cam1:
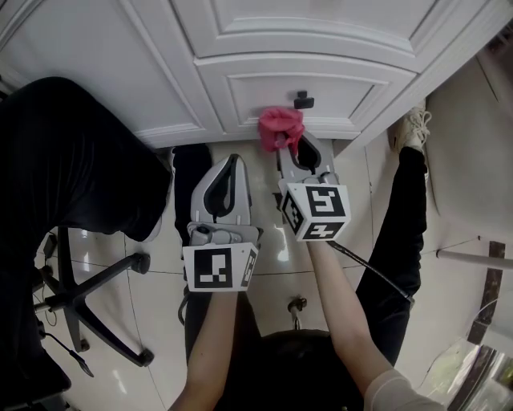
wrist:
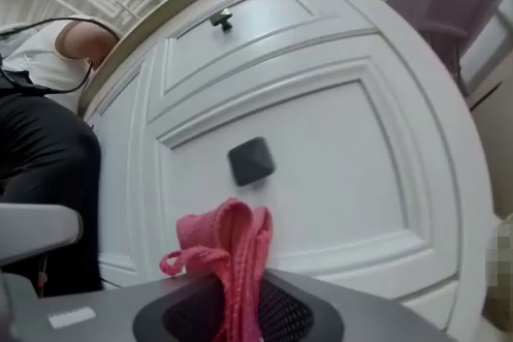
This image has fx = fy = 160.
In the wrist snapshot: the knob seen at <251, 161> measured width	3.0 cm.
